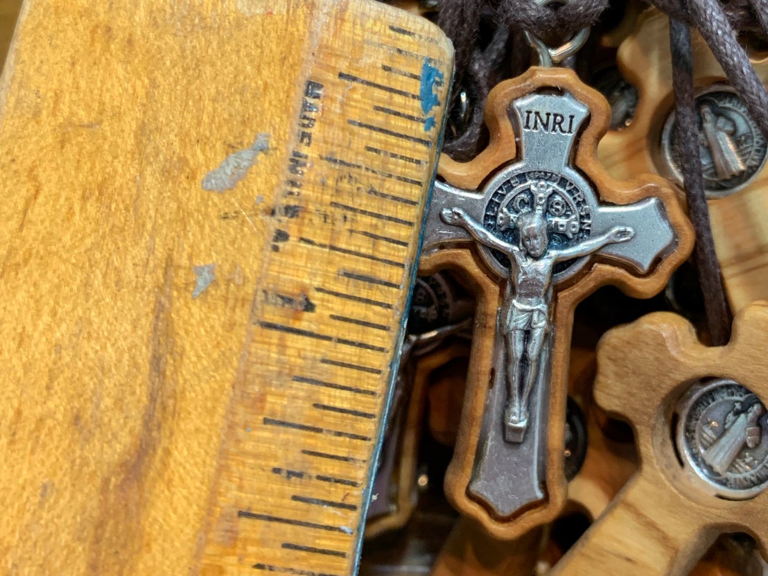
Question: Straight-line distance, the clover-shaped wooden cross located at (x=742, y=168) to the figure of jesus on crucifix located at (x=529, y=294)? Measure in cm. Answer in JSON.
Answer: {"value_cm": 2.0}

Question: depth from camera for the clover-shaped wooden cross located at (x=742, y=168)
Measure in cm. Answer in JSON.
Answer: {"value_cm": 10.5}

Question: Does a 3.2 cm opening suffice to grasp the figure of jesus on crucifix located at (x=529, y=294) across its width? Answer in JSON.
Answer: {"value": true}

